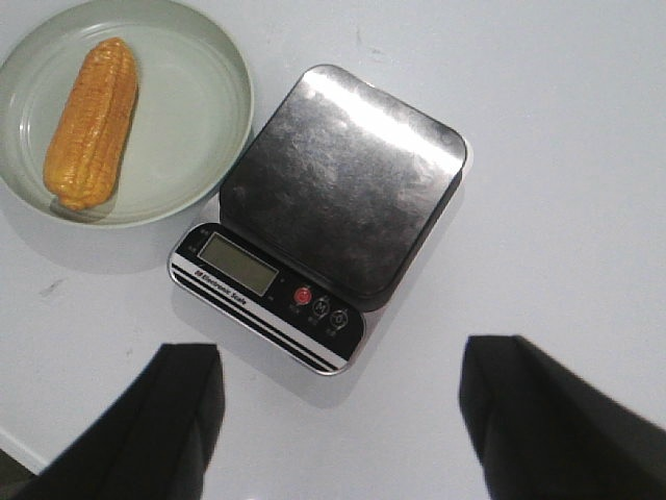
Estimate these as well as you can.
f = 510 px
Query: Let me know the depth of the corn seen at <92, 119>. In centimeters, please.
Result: Approximately 35.7 cm.
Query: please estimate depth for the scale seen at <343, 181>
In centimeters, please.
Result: Around 35.5 cm.
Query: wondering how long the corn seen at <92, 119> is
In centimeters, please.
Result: I make the corn seen at <92, 119> about 13.3 cm.
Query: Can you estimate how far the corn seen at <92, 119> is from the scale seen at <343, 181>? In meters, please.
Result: About 0.180 m.
